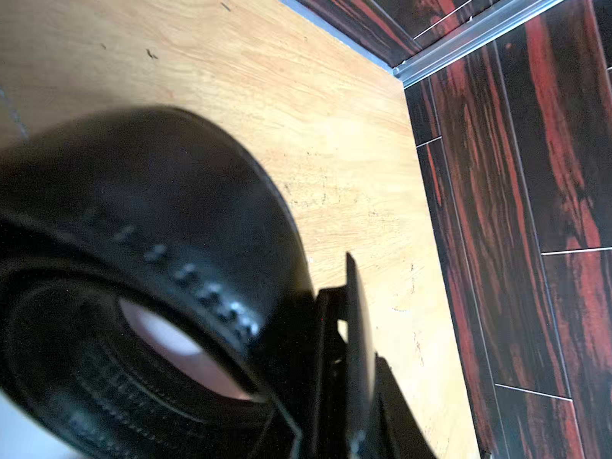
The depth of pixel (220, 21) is 21.1 cm.
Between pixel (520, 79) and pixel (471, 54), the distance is 9.0 cm.
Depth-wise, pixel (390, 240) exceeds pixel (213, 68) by 15.5 cm.
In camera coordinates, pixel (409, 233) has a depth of 40.2 cm.
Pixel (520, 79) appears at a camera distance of 36.9 cm.
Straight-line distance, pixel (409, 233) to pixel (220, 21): 34.3 cm.
